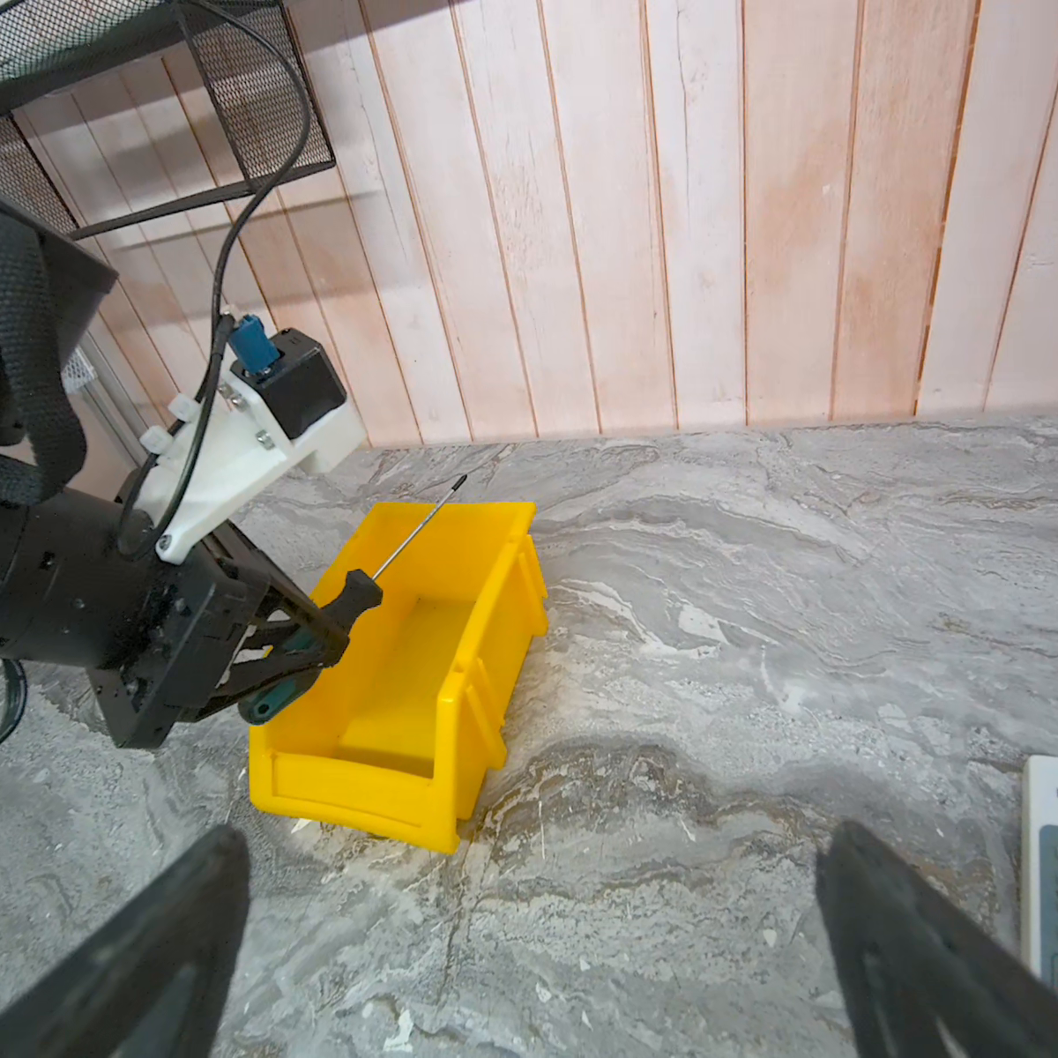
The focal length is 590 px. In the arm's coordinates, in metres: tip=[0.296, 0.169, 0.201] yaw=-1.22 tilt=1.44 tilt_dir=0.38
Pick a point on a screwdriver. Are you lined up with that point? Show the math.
Screwdriver: at (358, 597)
Going straight down, the gripper lands: below the picture
Offset right in the picture ≈ -0.112 m
Offset up in the picture ≈ 0.183 m
Picture right, in the arm's axes = (cos(yaw), sin(yaw)) = (cos(-1.22), sin(-1.22)) = (0.344, -0.939)
Picture up, in the arm's axes = (-sin(yaw), cos(yaw)) = (0.939, 0.344)
Move = offset right * picture right + offset up * picture up = -0.112 * (0.344, -0.939) + 0.183 * (0.939, 0.344) = (0.133, 0.168) m
New position = tip + move = (0.296, 0.169) + (0.133, 0.168) = (0.429, 0.337) m
Length of the move = sqrt(0.133^2 + 0.168^2) = 0.214 m
Lined up (within 0.02 m)? 0.214 >= 0.02, so no
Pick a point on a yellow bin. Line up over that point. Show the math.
Yellow bin: at (417, 755)
Going straight down, the gripper lands: below the picture
Offset right in the picture ≈ -0.111 m
Offset up in the picture ≈ 0.160 m
Picture right, in the arm's axes = (cos(yaw), sin(yaw)) = (cos(-1.22), sin(-1.22)) = (0.344, -0.939)
Picture up, in the arm's axes = (-sin(yaw), cos(yaw)) = (0.939, 0.344)
Move = offset right * picture right + offset up * picture up = -0.111 * (0.344, -0.939) + 0.160 * (0.939, 0.344) = (0.112, 0.159) m
New position = tip + move = (0.296, 0.169) + (0.112, 0.159) = (0.408, 0.328) m
Length of the move = sqrt(0.112^2 + 0.159^2) = 0.194 m
Lined up before moving (within 0.02 m)? 0.194 >= 0.02, so no
